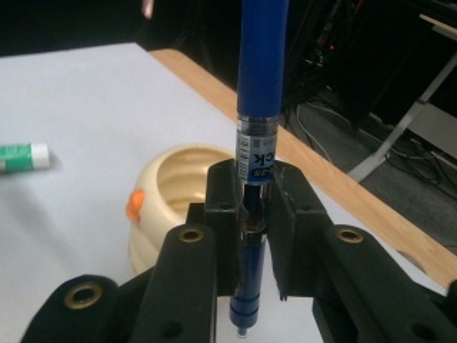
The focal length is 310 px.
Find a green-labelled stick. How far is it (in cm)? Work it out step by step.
Location: (10, 156)
Opposite edges: (10, 144), (12, 172)
Size in the image = √((12 - 10)² + (172 - 144)²) = 28 px
True size ≈ 2.7 cm
Depth = focal length · true size / size in the image = 310 · 2.7 / 28 = 29.9 cm
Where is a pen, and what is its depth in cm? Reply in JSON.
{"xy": [263, 57], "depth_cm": 6.8}
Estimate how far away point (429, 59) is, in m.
1.363
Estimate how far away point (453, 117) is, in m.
1.380
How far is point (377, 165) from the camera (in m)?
1.637
